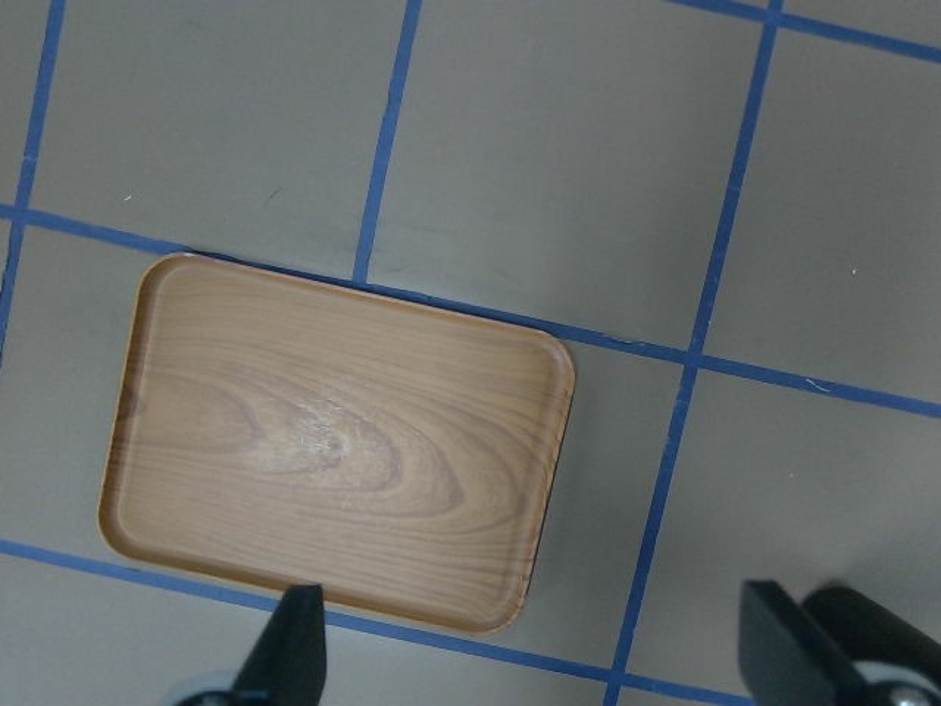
left/right shift for the wooden tray near 355,441 ... 101 millimeters left
end effector to the wooden tray near 355,441 axial ... 327 millimeters
